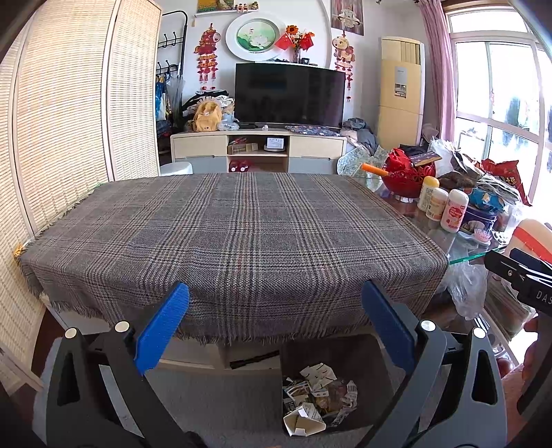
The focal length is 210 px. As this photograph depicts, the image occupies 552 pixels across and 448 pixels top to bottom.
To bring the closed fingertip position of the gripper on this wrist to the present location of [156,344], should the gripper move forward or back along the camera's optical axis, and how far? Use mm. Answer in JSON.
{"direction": "back", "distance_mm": 62}

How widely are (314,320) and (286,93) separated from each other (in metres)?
2.020

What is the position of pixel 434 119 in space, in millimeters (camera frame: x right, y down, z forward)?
(1615, -1049, 1528)

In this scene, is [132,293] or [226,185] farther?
[226,185]

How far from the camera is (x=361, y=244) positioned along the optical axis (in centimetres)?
36.0

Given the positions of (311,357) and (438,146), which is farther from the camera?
(438,146)

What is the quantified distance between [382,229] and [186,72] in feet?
7.613

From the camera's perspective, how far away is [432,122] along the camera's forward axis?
1547 millimetres

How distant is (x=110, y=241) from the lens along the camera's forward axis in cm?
32.1

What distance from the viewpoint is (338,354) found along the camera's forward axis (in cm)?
36.8

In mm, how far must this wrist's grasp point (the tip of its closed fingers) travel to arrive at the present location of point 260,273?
164

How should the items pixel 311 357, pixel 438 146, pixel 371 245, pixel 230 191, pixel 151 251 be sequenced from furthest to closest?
pixel 438 146 → pixel 230 191 → pixel 311 357 → pixel 371 245 → pixel 151 251

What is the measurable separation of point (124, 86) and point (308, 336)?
1269 mm

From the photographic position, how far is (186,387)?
0.392 metres

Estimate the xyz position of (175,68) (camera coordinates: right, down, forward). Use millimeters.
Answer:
(-1050, -1598, 1584)

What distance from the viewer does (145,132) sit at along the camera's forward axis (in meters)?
1.006

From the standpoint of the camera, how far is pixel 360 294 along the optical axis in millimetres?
301

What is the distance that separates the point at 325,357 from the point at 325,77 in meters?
2.199

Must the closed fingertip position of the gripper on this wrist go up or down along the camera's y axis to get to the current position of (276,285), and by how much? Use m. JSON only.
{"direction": "down", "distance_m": 0.049}

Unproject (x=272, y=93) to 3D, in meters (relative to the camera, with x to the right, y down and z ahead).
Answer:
(-0.036, -1.232, 1.766)

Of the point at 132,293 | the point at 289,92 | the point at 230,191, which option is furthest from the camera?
the point at 289,92

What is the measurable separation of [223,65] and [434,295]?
94.86 inches

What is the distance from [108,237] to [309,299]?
40.1 centimetres

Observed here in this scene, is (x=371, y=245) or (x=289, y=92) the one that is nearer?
(x=371, y=245)

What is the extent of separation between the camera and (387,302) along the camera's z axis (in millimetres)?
83

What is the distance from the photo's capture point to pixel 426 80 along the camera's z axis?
4.529 ft

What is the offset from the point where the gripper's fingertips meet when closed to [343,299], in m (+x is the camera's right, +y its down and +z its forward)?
(0.102, 0.083, 0.169)
